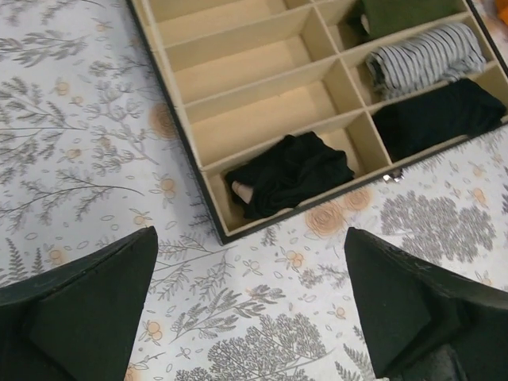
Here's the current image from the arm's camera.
**What is the Euclidean distance from the gripper fingertips to the box at (258,119)? A rough figure will do. Spell it out.**
twenty-two centimetres

